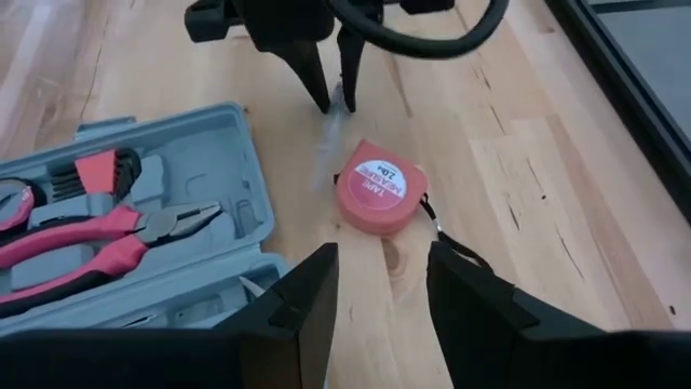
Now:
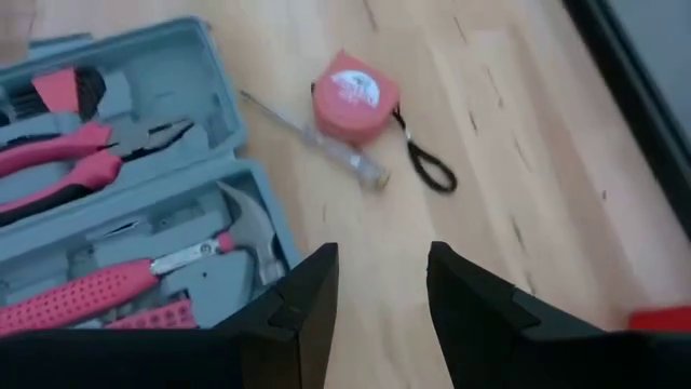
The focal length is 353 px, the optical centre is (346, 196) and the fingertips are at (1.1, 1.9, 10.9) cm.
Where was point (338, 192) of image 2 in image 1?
[364, 291]
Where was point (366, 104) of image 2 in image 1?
[393, 194]
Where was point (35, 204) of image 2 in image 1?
[52, 291]
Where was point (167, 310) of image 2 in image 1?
out of view
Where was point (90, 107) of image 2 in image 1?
[124, 189]
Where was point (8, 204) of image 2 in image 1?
[25, 290]
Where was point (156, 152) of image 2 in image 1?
[181, 240]
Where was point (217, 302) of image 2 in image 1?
out of view
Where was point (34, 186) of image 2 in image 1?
[55, 271]
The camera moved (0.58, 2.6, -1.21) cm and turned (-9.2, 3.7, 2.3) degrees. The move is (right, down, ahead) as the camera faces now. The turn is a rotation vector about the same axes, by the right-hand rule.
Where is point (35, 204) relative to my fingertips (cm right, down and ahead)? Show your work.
Match in image 1: (52, 291)
Lens distortion: small
Corrected for the turn = (52, 291) rotated by (9.2, -3.7, -2.3) degrees = (25, 248)
Shift in y = 248 - 204 = 44 px
Pixels from centre = 248 - 196 = 52 px
Depth = (focal length * move down - pixels from centre * move ahead) / shift = (353 * 2.6 - 52 * (-1.21)) / 44 = (917.8 - (-62.92)) / 44 = 980.72 / 44 = 22.3 cm
Right of the camera ~ -20.0 cm
Down from the camera ~ 0.5 cm
Offset = (right, down, depth) - fingertips = (-20.0, 0.5, 22.3) - (1.1, 1.9, 10.9) = (-21.1, -1.4, 11.4) cm
Between the fingers? no
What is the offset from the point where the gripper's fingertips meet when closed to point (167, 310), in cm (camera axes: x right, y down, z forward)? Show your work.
Match in image 1: out of view, so can't triangulate
Depth ~ 20.2 cm
Right of the camera ~ -10.4 cm
Down from the camera ~ 6.6 cm
Offset = (right, down, depth) - fingertips = (-10.4, 6.6, 20.2) - (1.1, 1.9, 10.9) = (-11.5, 4.7, 9.3) cm
Between the fingers? no
